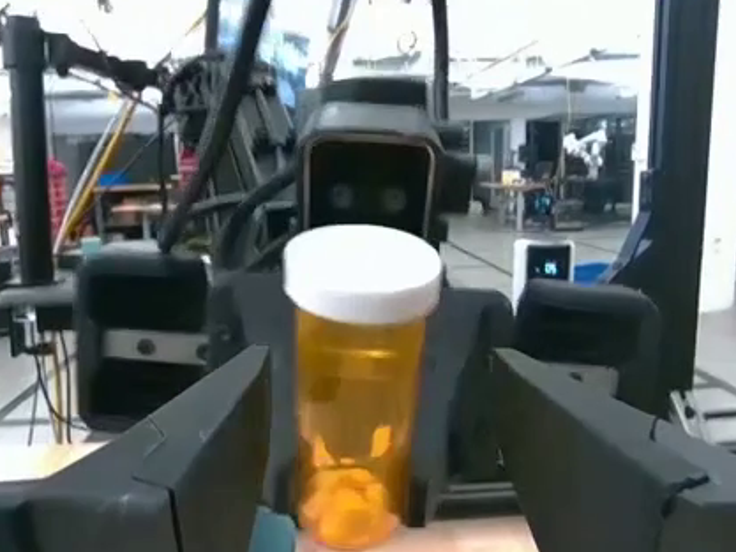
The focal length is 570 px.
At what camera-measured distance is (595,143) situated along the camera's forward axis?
18.352 feet

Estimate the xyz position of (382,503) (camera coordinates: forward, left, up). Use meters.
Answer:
(0.110, -0.002, -0.044)

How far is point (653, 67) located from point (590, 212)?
18.342ft

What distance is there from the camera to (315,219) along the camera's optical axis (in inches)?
7.91

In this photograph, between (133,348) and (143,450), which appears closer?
(143,450)

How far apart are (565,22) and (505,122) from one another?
99.2 cm

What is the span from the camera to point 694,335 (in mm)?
495

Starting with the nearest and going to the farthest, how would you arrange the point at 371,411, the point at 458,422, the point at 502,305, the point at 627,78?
the point at 371,411 < the point at 458,422 < the point at 502,305 < the point at 627,78

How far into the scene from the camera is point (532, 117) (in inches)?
220.36

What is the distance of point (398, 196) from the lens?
198 mm

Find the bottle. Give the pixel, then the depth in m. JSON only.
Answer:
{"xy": [359, 390], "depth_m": 0.108}

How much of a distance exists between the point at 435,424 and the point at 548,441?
54 mm

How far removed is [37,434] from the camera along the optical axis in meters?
2.558

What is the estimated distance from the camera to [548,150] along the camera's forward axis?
564.9cm

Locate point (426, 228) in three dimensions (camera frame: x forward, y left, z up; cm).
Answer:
(20.2, -2.0, 1.7)

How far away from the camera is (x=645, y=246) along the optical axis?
0.485 m

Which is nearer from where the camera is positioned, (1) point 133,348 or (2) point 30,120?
(1) point 133,348
